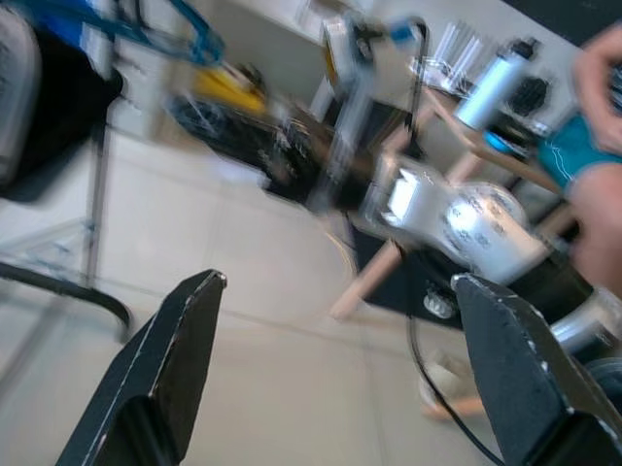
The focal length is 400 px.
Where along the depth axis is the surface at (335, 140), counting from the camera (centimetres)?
24.5 cm.
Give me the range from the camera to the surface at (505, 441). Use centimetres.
7.8 cm.
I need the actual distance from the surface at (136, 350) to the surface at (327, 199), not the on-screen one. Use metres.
0.191 m.
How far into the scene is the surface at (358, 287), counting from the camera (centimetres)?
114.1 cm.
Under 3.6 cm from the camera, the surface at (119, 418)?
Nope.
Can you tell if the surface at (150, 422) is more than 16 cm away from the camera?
Nope.
